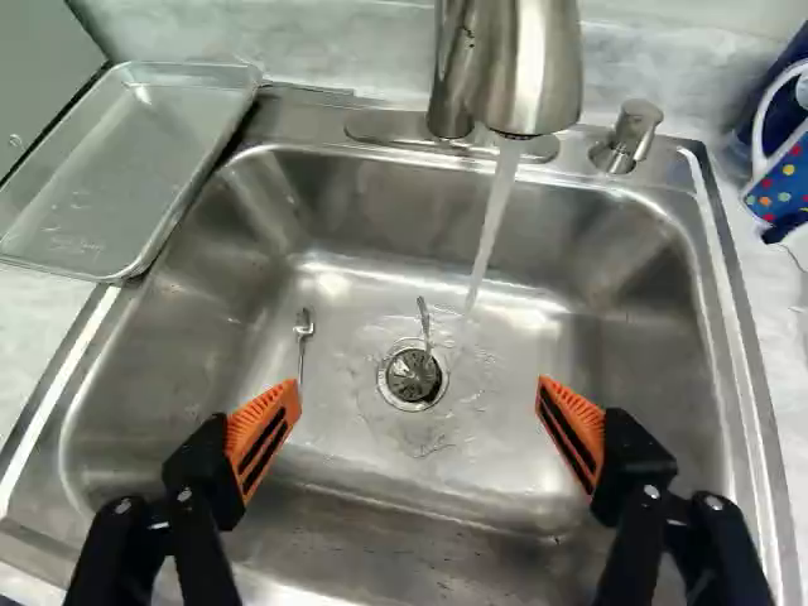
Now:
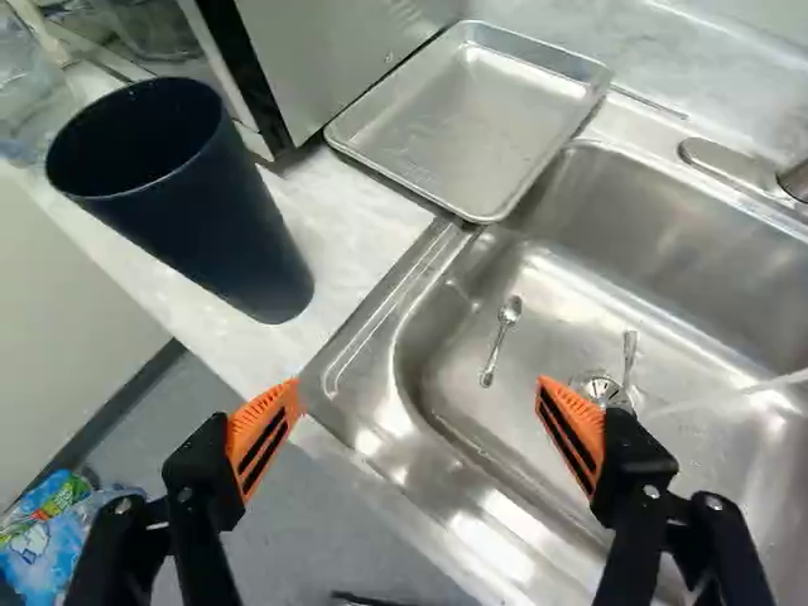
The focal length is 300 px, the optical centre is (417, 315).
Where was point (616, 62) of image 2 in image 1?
[269, 59]
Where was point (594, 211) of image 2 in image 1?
[319, 206]
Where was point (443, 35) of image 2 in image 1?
[92, 90]
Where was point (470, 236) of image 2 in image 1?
[136, 291]
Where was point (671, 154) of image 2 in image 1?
[337, 134]
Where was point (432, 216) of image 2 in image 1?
[91, 286]
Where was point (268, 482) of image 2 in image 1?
hidden
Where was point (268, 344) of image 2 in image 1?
out of view
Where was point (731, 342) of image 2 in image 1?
[495, 274]
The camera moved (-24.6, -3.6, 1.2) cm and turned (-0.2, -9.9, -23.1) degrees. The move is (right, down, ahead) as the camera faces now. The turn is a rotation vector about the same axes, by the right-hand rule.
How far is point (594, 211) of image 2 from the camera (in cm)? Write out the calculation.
Match in image 1: (319, 206)
Lens distortion: small
Without the rotation = (319, 206) rotated by (0.2, 9.9, 23.1) degrees = (421, 189)
Shift in x = 421 - 594 = -173 px
Pixels from centre = 421 - 417 = 4 px
Depth = (focal length × move right - pixels from centre × move ahead) / shift = (300 × (-24.6) - 4 × 1.2) / (-173) = (-7380 - 4.8) / (-173) = -7384.8 / (-173) = 42.7 cm
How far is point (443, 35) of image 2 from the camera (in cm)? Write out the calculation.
Match in image 1: (92, 90)
Lens distortion: too large to triangulate
Depth by eye ≈ 41.2 cm
